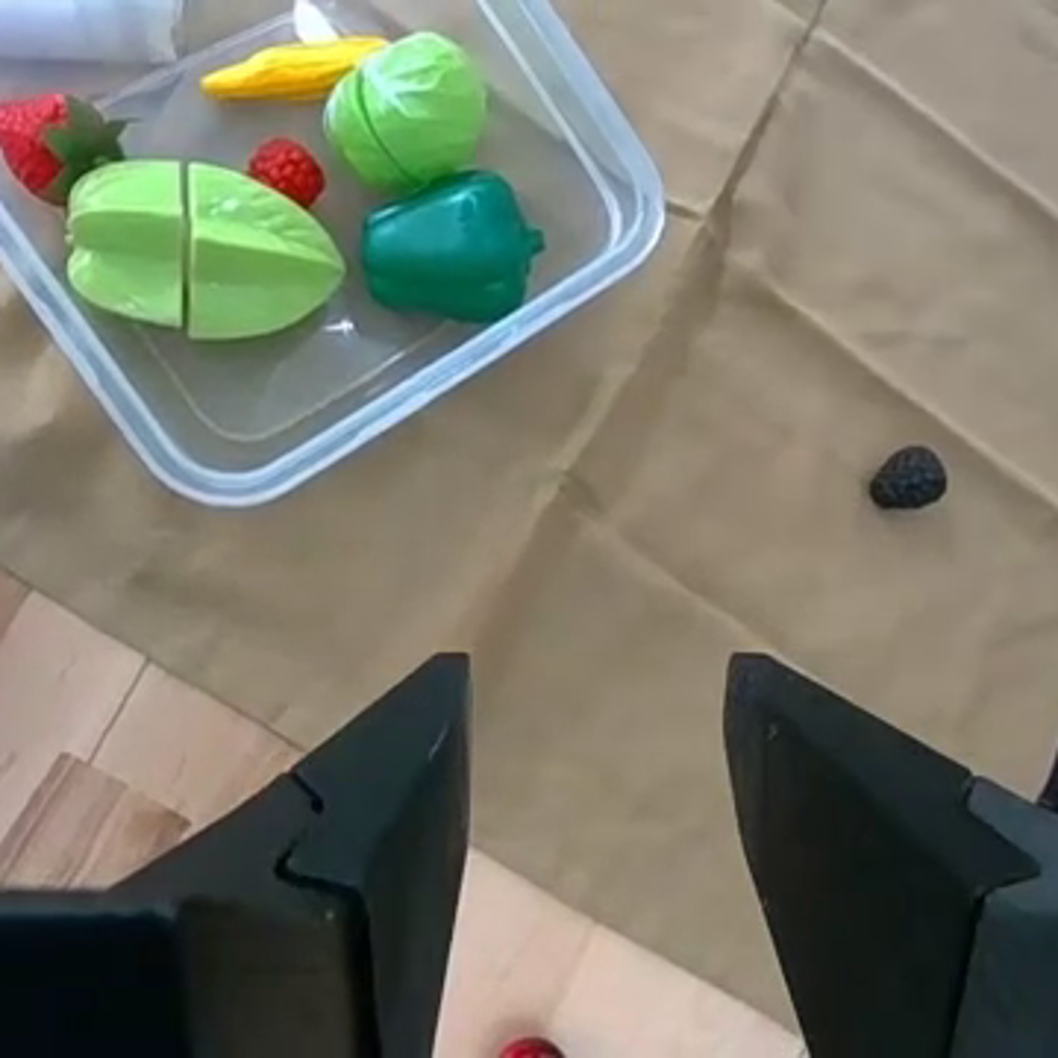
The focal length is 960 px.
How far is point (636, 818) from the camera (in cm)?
32.4
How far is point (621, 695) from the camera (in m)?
0.328
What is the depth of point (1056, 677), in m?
0.378
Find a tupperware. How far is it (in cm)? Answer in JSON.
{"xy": [239, 412], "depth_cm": 30.6}
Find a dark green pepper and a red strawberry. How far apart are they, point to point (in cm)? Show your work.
Dark green pepper: at (448, 245), depth ≈ 29.5 cm
Red strawberry: at (48, 130), depth ≈ 27.1 cm
Offset across the image ≈ 11.6 cm
Depth offset = 29.5 − 27.1 = 2.4 cm
Total distance = √(offset across the image² + depth offset²) = √(11.6² + 2.4²) = 11.8 cm
